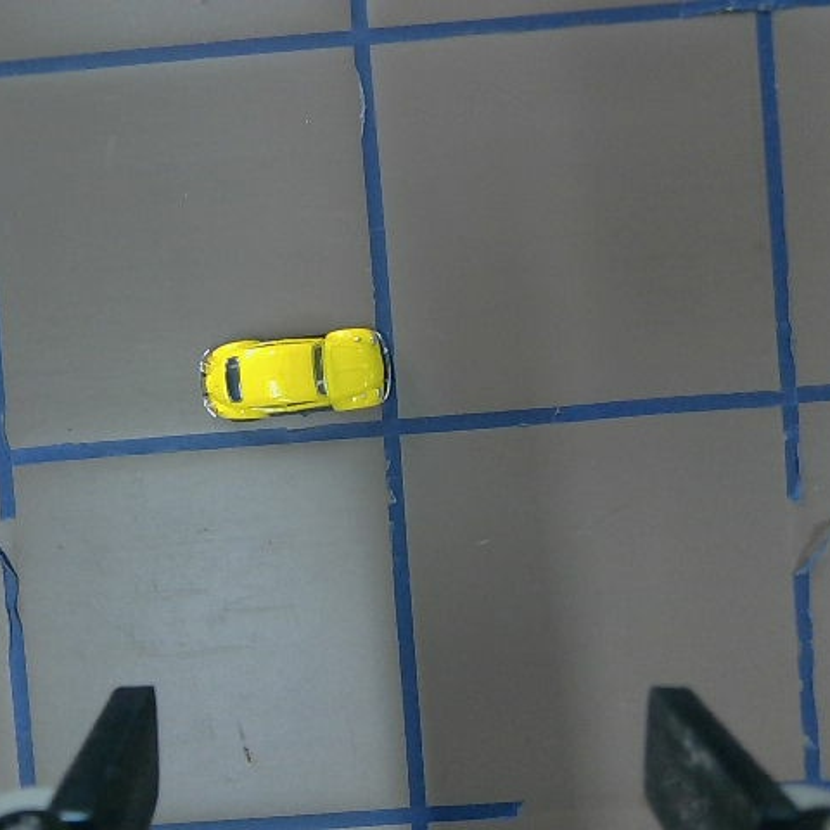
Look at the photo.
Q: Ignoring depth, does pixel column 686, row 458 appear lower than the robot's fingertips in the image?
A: no
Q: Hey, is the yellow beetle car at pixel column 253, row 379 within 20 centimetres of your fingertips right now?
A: no
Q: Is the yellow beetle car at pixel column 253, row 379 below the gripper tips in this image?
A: no
